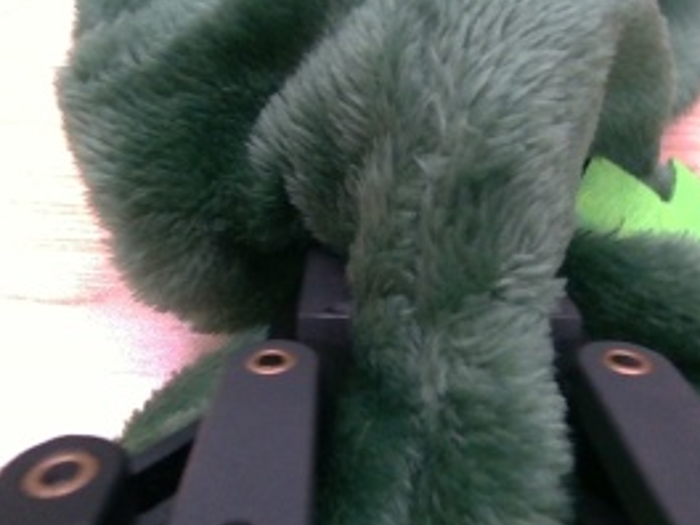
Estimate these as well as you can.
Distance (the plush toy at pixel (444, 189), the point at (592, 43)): 2.6 centimeters
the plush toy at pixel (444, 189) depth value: 6.8 centimeters
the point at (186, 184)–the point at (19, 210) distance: 6.5 centimeters
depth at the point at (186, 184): 8.5 centimeters
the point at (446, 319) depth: 7.0 centimeters
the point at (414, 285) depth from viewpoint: 7.1 centimeters
